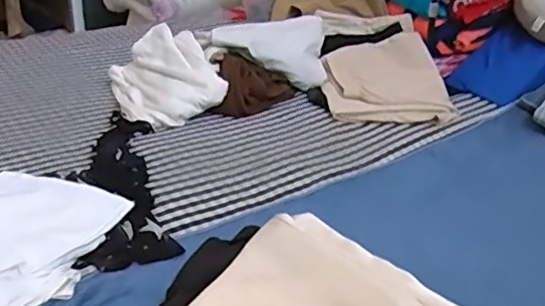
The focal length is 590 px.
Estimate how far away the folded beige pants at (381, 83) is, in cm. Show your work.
Opposite edges: (321, 87), (446, 88)
Physical span: about 32.0 cm
Span in the image = sqrt((446 - 321)^2 + (88 - 87)^2) = 125 px
Distance from the camera = focal length * physical span / span in the image = 590 * 32.0 / 125 = 151.0 cm
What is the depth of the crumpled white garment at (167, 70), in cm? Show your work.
Opposite edges: (120, 113), (205, 54)
Physical span: about 24.8 cm
Span in the image = sqrt((205 - 120)^2 + (113 - 54)^2) = 103 px
Distance from the camera = focal length * physical span / span in the image = 590 * 24.8 / 103 = 142.1 cm
